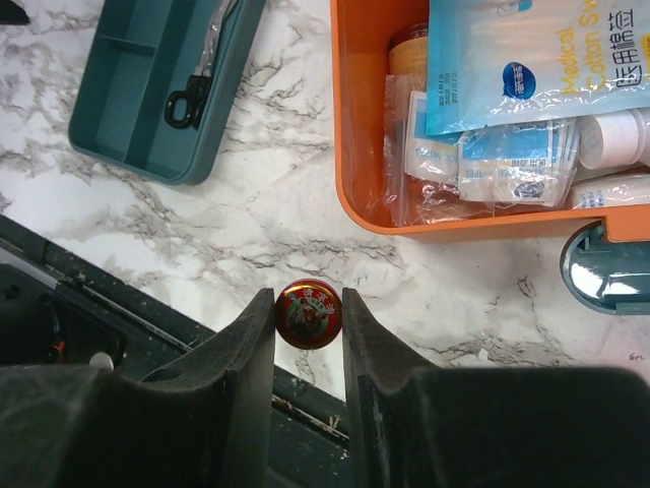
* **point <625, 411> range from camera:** 3.1 cm
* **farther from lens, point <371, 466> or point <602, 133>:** Point <602, 133>
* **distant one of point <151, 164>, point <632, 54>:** Point <151, 164>
